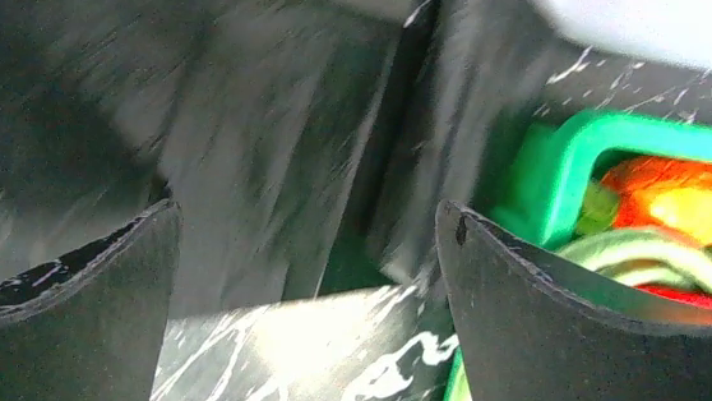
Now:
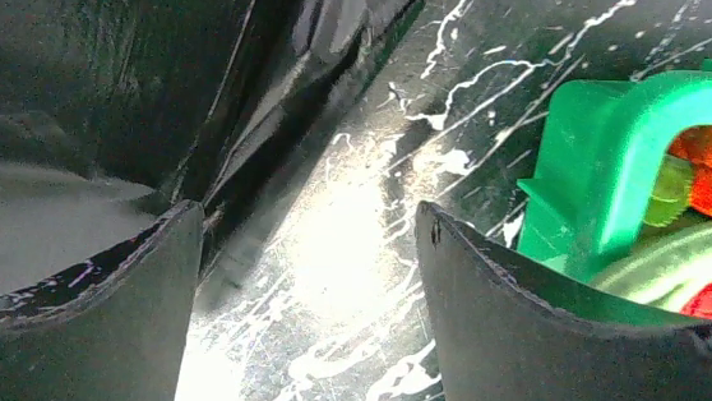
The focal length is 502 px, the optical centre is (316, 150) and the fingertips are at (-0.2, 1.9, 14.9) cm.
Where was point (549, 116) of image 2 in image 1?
[520, 150]
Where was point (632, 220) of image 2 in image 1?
[568, 220]
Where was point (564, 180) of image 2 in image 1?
[521, 197]
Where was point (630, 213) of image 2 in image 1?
[567, 214]
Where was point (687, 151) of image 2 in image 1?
[614, 185]
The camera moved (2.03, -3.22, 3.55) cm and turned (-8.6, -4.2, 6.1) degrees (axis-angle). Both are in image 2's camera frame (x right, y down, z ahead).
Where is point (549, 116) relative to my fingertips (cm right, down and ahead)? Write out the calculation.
Same point in image 1: (520, 150)
Lens distortion: small
Corrected for the turn = (520, 150) rotated by (8.6, 4.2, -6.1) degrees = (562, 48)
Disparity in y = 48 - 116 = -68 px
Pixels from centre = 48 - 150 = -102 px
Depth = (focal length * move down - pixels from centre * move ahead) / disparity = (502 * (-3.22) - (-102) * 3.55) / (-68) = (-1616.44 - (-362.1)) / (-68) = -1254.34 / (-68) = 18.4 cm
Right of the camera = (x - centre x) * depth / focal length = (549 - 316) * 18.4 / 502 = 8.5 cm
Down from the camera = (y - centre y) * depth / focal length = (116 - 150) * 18.4 / 502 = -1.2 cm
Offset = (right, down, depth) - fingertips = (8.5, -1.2, 18.4) - (-0.2, 1.9, 14.9) = (8.7, -3.1, 3.5) cm
Between the fingers? no
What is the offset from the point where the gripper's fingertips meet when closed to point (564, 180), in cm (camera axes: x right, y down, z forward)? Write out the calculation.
Same point in image 1: (521, 197)
Lens distortion: small
Corrected for the turn = (521, 197) rotated by (8.6, 4.2, -6.1) degrees = (565, 97)
Disparity in y = 97 - 180 = -83 px
Pixels from centre = 97 - 150 = -53 px
Depth = (focal length * move down - pixels from centre * move ahead) / disparity = (502 * (-3.22) - (-53) * 3.55) / (-83) = (-1616.44 - (-188.15)) / (-83) = -1428.29 / (-83) = 17.2 cm
Right of the camera = (x - centre x) * depth / focal length = (564 - 316) * 17.2 / 502 = 8.5 cm
Down from the camera = (y - centre y) * depth / focal length = (180 - 150) * 17.2 / 502 = 1.0 cm
Offset = (right, down, depth) - fingertips = (8.5, 1.0, 17.2) - (-0.2, 1.9, 14.9) = (8.7, -0.9, 2.3) cm
Between the fingers? no
